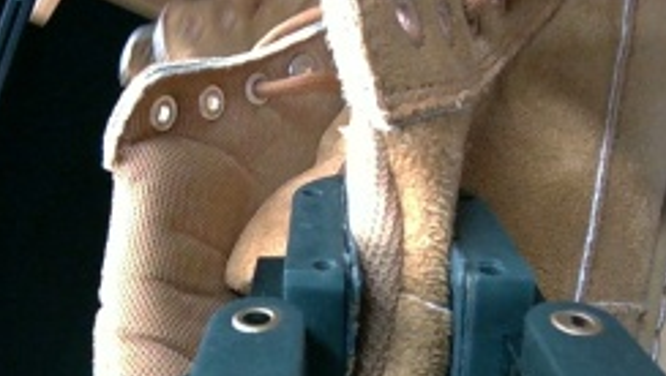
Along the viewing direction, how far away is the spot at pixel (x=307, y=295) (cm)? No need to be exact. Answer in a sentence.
The camera is separated from the spot at pixel (x=307, y=295) by 8cm.

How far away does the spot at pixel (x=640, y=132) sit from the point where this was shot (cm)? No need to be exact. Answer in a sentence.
Relative to the camera, the spot at pixel (x=640, y=132) sits at a depth of 15cm.

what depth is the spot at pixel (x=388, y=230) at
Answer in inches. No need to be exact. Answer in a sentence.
In this image, the depth of the spot at pixel (x=388, y=230) is roughly 4in.

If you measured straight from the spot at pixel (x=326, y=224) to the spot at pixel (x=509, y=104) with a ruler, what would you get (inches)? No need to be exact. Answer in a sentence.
The segment joining the spot at pixel (x=326, y=224) and the spot at pixel (x=509, y=104) has a length of 3in.

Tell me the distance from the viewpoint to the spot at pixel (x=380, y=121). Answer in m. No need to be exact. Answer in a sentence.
The camera is separated from the spot at pixel (x=380, y=121) by 0.09m.

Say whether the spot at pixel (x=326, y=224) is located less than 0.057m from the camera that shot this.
no

